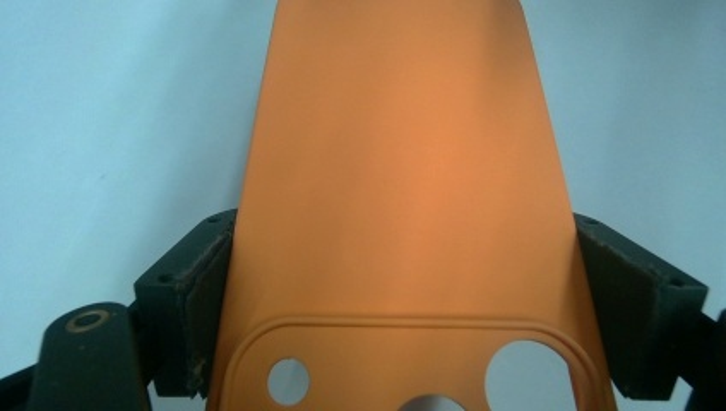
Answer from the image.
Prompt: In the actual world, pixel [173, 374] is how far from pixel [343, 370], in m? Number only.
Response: 0.03

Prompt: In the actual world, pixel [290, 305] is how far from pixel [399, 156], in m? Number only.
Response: 0.04

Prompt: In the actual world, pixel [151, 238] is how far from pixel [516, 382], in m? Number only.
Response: 0.15

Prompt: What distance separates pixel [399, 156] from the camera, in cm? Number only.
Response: 8

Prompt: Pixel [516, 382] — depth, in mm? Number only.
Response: 129

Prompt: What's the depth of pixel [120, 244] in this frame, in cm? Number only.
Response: 15

